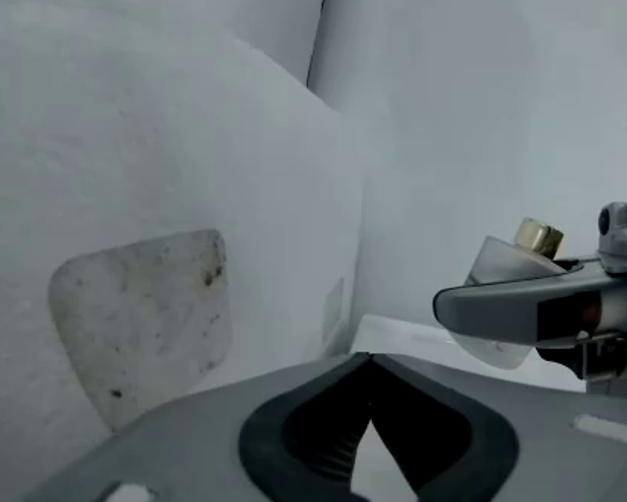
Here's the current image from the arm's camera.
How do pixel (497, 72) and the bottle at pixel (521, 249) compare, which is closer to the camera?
The bottle at pixel (521, 249)
